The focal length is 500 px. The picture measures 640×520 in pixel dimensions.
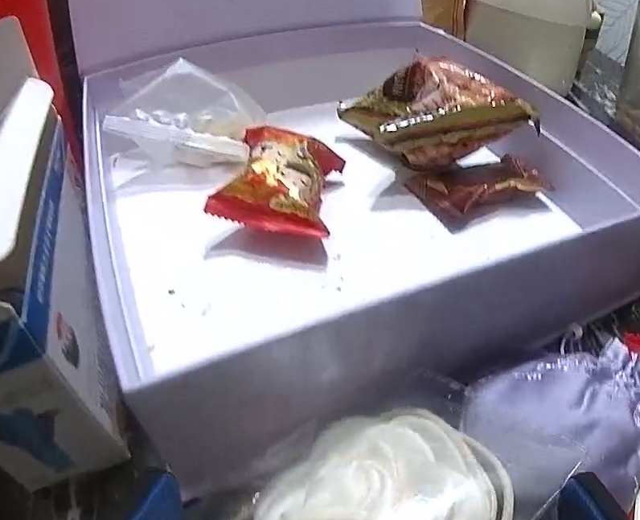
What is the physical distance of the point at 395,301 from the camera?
0.118 metres

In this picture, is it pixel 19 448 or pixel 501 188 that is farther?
pixel 501 188

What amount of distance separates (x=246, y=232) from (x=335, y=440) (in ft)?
0.383

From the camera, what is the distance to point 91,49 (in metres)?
0.240

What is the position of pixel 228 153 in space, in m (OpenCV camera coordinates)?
(-0.046, -0.055, 0.244)

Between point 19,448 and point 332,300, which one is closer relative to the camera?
point 19,448

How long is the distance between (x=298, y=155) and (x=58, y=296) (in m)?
0.123

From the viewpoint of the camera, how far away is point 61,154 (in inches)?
6.50

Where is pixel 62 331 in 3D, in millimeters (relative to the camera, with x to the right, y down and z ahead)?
(-69, 17, 118)

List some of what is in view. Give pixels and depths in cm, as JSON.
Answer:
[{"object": "open lilac box", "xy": [367, 345], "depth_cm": 12.4}]

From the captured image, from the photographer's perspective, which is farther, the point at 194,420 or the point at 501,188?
the point at 501,188

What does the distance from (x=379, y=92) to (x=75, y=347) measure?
0.200m

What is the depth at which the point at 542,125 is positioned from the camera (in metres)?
0.240

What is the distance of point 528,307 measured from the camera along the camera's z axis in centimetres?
15.0

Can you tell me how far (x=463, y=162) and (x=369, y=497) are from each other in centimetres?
20.8

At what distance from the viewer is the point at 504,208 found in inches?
9.35

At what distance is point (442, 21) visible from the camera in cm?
33.0

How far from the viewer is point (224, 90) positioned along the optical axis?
0.248m
